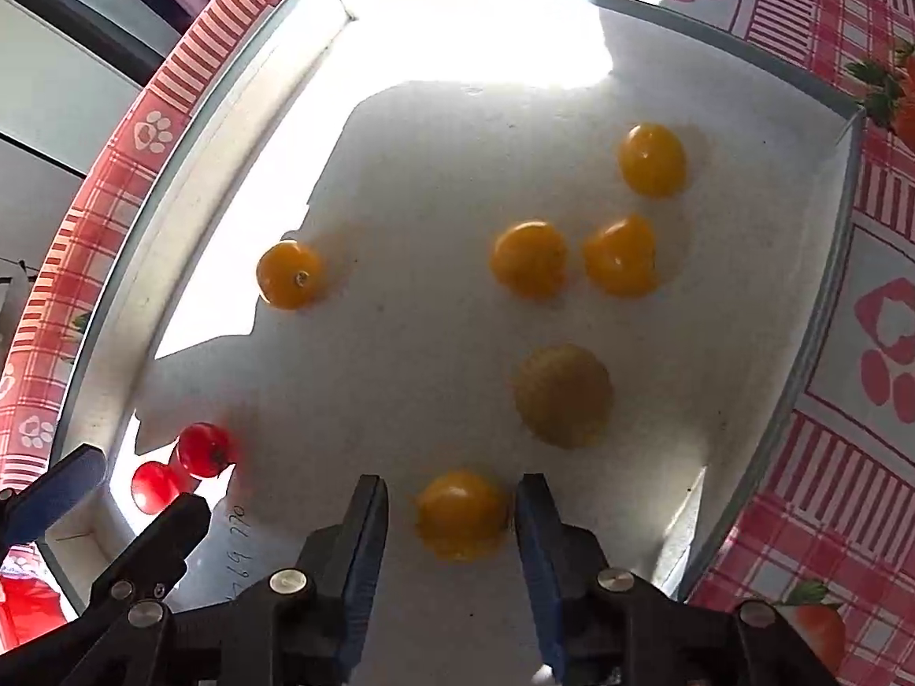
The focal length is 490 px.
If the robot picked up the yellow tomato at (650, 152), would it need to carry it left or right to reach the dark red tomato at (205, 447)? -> left
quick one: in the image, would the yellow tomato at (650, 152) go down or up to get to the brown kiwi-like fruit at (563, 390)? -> down
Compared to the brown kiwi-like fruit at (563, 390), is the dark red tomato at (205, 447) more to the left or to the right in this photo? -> left
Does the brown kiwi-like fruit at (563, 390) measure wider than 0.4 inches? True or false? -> true
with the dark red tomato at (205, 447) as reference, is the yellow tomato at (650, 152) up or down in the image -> up
